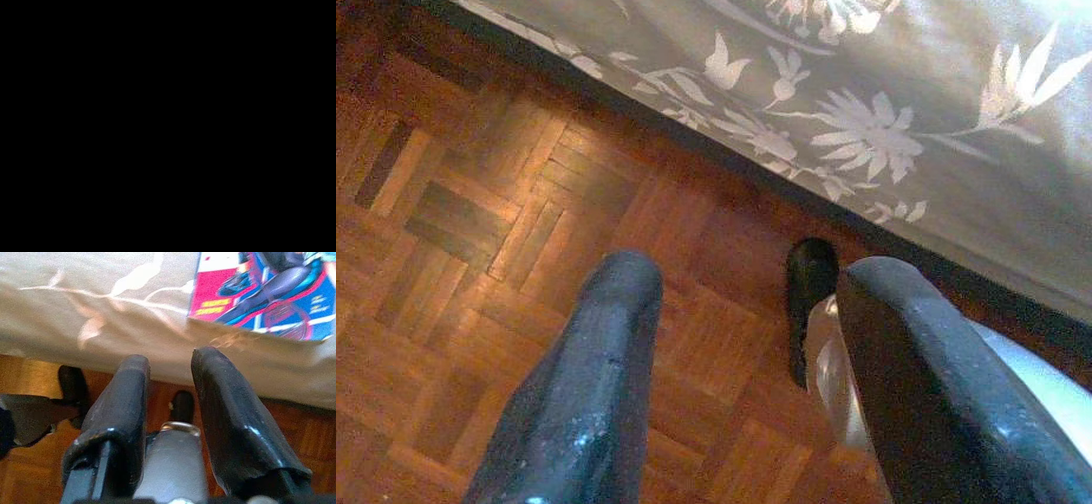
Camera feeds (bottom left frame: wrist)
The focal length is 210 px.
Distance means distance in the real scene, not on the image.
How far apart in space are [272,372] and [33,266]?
0.299 metres

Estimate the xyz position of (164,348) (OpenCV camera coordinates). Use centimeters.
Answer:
(-0.2, -3.3, 25.3)

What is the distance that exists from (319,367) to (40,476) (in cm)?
88.8

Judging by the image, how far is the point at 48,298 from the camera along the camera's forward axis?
0.235m

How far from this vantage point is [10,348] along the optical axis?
282 millimetres

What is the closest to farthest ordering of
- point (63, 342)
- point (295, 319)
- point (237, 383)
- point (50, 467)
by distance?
point (237, 383) < point (295, 319) < point (63, 342) < point (50, 467)

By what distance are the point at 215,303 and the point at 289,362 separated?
0.114 m

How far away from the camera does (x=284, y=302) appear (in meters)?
0.224

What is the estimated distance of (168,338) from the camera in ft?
0.806

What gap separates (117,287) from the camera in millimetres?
231

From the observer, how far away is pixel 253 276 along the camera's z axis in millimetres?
225

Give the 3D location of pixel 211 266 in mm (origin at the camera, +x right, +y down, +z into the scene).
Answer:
(50, -119, 228)

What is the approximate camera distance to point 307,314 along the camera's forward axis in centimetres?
22.1

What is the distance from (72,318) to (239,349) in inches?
7.77

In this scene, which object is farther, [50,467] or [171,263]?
[50,467]

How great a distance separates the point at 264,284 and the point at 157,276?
0.117m

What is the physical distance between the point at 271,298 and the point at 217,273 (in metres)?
0.065

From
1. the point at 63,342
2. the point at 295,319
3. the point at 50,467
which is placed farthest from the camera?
the point at 50,467

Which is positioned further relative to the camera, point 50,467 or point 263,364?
point 50,467

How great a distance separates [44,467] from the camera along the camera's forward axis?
744 mm

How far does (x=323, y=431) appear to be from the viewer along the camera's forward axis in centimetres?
73.0

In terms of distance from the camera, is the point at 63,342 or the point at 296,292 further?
the point at 63,342

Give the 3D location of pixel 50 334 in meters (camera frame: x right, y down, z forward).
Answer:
(-0.143, -0.051, 0.258)
